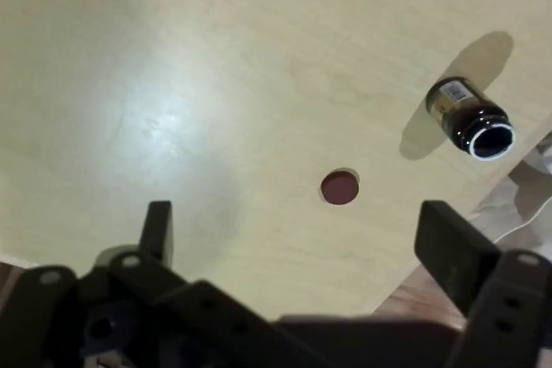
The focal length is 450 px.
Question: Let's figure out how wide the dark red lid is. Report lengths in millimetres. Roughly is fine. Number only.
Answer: 43

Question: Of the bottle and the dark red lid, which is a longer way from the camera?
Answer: dark red lid

